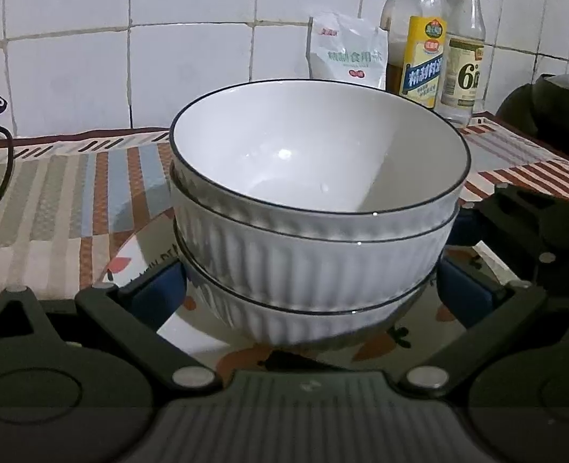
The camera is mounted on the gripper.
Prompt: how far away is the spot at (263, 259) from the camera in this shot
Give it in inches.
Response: 4.7 in

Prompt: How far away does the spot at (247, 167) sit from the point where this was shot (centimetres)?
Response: 19.6 cm

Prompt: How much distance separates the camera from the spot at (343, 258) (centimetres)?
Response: 11.4 cm

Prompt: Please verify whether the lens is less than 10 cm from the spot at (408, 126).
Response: no

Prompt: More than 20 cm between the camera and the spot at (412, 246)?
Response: no

